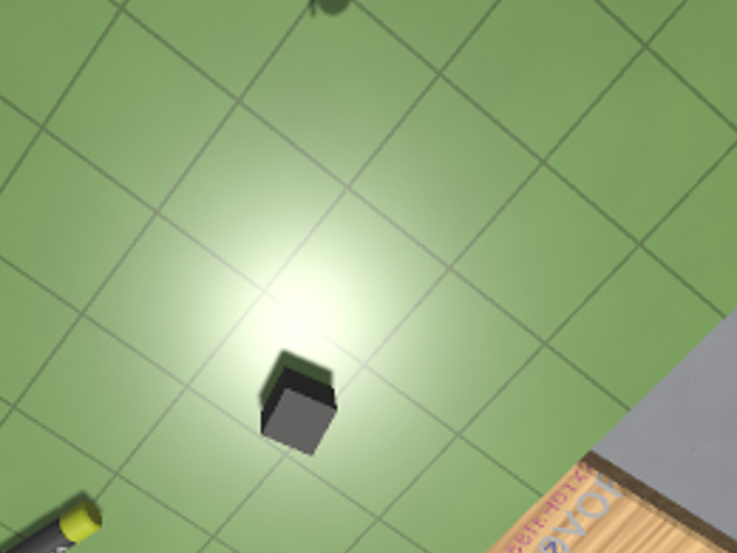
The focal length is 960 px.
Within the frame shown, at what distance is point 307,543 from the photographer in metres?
0.34

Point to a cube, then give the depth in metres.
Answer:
(299, 412), 0.300 metres

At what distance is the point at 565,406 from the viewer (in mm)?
330

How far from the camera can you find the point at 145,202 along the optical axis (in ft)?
0.96

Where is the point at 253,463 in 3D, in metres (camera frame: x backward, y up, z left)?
(-0.324, -0.065, 0.039)

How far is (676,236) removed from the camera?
316 millimetres

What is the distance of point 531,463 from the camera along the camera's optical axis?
0.34 m

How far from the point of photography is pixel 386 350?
317 millimetres

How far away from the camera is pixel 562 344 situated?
32.3 centimetres

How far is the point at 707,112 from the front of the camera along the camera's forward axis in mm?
305
